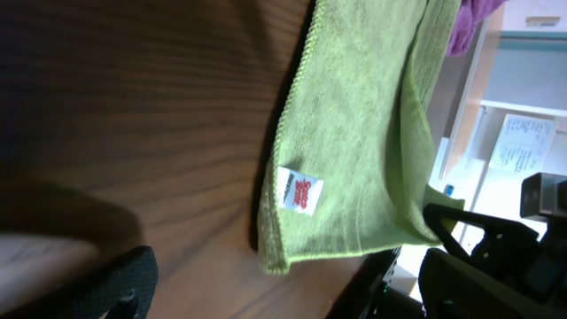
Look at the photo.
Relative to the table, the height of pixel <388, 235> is 37 millimeters.
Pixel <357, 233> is 16 millimeters above the table.
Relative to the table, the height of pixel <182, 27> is 0 millimeters.
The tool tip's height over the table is 47 millimeters.
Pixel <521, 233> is 134 millimeters above the table.
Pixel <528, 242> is 140 millimeters above the table.
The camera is 91 millimeters above the table.
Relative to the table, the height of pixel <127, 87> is 0 millimeters.
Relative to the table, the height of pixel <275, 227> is 16 millimeters.
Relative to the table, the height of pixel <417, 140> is 34 millimeters.
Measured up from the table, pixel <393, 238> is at 41 millimeters.
